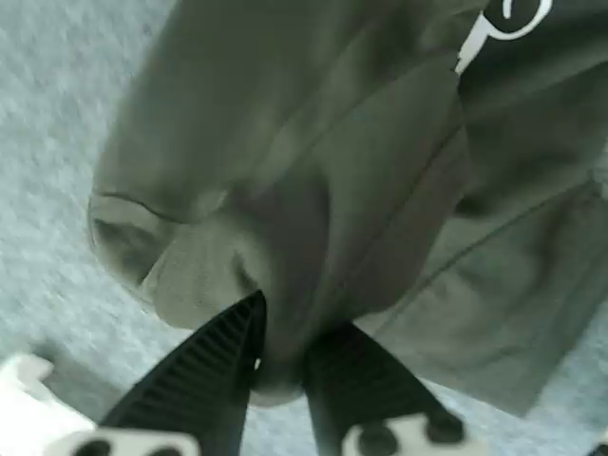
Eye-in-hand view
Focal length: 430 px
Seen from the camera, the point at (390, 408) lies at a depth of 8.3 centimetres.
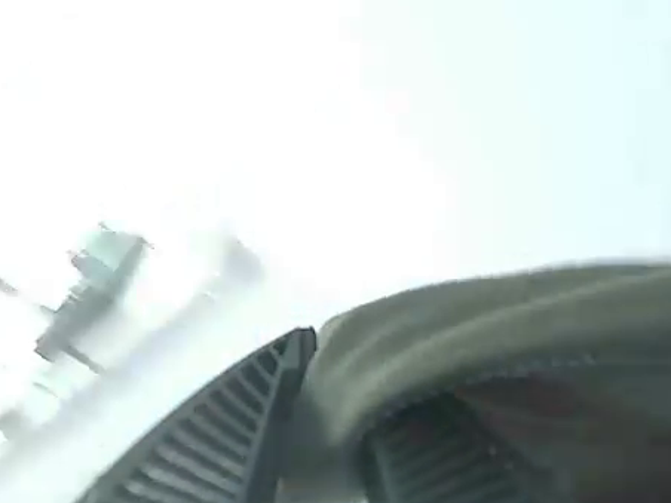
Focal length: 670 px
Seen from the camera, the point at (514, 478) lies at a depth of 9.2 centimetres.
